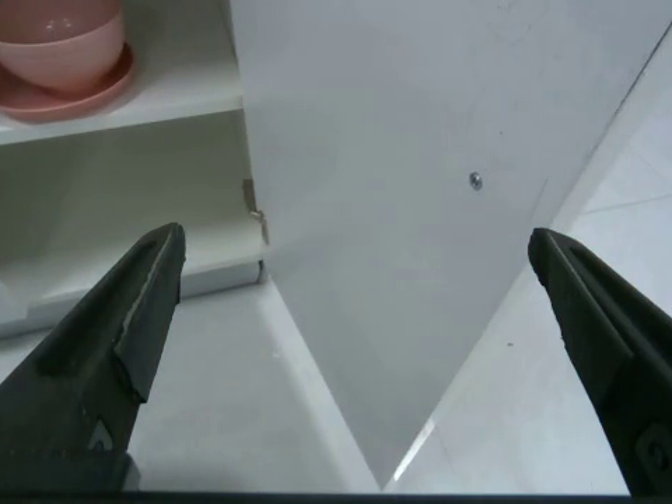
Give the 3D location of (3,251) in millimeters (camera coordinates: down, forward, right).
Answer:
(-1, 671, -501)

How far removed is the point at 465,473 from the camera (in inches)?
25.76

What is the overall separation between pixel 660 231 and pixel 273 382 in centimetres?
82.7

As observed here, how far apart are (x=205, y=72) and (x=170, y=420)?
1.619 ft

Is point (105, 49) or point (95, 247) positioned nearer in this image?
point (105, 49)

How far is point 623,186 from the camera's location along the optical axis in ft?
3.30

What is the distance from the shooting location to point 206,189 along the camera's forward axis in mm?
750

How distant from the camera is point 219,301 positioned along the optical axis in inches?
30.74

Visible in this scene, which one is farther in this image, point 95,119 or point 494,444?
point 494,444

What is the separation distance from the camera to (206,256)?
2.278 ft

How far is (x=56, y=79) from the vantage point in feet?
1.51

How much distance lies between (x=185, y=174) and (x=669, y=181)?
1.03m

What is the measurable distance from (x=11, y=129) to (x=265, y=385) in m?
0.47

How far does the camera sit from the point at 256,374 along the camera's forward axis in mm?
717

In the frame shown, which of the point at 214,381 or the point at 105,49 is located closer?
the point at 105,49

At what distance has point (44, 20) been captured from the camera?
0.51m

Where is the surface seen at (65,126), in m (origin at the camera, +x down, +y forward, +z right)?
(-0.138, 0.491, -0.298)

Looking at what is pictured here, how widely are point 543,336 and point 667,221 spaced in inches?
16.78

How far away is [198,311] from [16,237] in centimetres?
29.7

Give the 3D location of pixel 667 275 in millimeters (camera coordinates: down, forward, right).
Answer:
(44, 874, 629)

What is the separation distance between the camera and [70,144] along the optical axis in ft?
2.60
